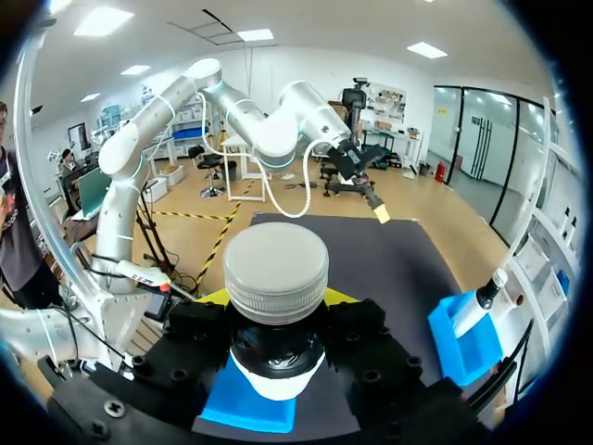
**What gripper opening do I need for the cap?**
about 4.1 cm

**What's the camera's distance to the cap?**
about 7.5 cm

